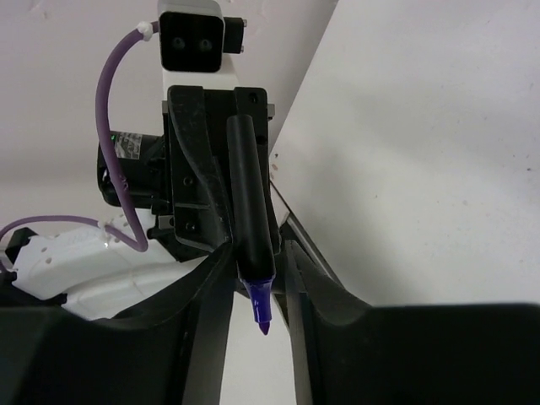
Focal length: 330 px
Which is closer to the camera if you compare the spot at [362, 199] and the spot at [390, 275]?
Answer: the spot at [390, 275]
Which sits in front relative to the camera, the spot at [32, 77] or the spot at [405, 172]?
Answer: the spot at [405, 172]
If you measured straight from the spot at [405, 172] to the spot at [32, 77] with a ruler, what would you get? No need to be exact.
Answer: 62cm
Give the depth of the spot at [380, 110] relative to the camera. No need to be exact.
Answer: 43cm
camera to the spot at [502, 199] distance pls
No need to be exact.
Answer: 28cm
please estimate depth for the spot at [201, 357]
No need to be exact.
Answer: 8cm
